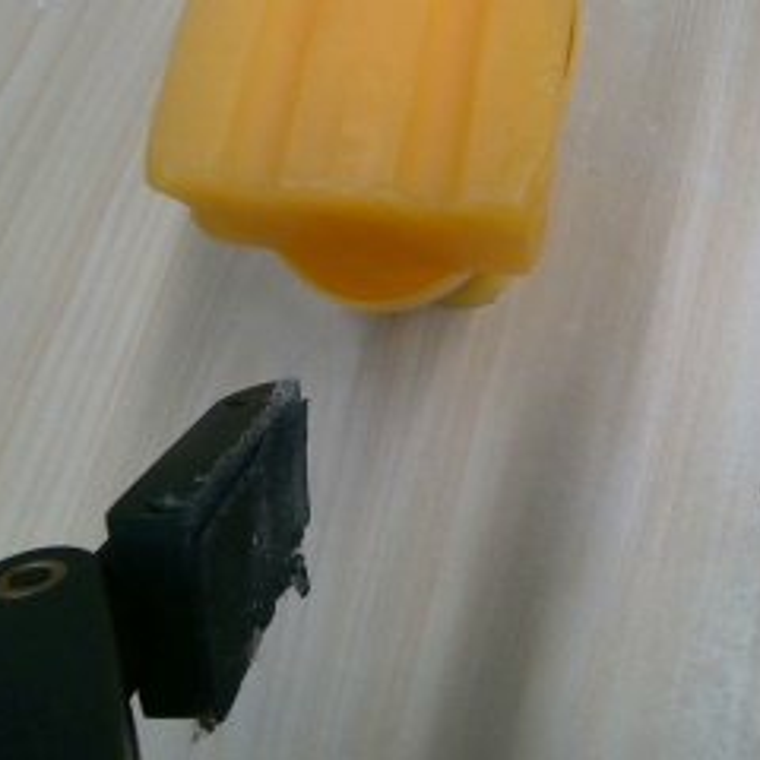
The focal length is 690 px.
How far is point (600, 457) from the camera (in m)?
0.19
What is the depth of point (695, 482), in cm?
18.4
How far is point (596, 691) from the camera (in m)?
0.17
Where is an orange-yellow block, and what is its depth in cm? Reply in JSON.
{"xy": [356, 125], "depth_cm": 11.6}
